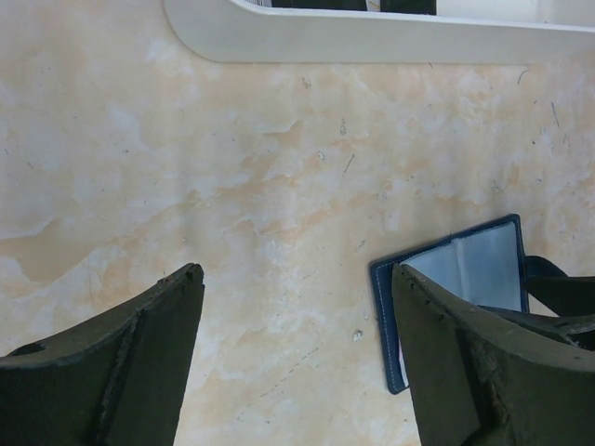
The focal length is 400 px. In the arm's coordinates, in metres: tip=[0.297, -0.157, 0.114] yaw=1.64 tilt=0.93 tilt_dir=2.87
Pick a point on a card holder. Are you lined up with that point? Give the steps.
Card holder: at (482, 269)
Where the gripper would land if lowered straight down: (229, 253)
Offset right in the picture: about 0.204 m
Offset up in the picture: about -0.020 m
Picture right, in the arm's axes = (cos(yaw), sin(yaw)) = (cos(1.64), sin(1.64)) = (-0.069, 0.998)
Picture up, in the arm's axes = (-sin(yaw), cos(yaw)) = (-0.998, -0.069)
Move = offset right * picture right + offset up * picture up = 0.204 * (-0.069, 0.998) + (-0.020) * (-0.998, -0.069) = (0.006, 0.205) m
New position = tip + move = (0.297, -0.157) + (0.006, 0.205) = (0.303, 0.048) m
Length of the move = sqrt(0.006^2 + 0.205^2) = 0.205 m
Lined up (within 0.02 m)? 0.205 >= 0.02, so no
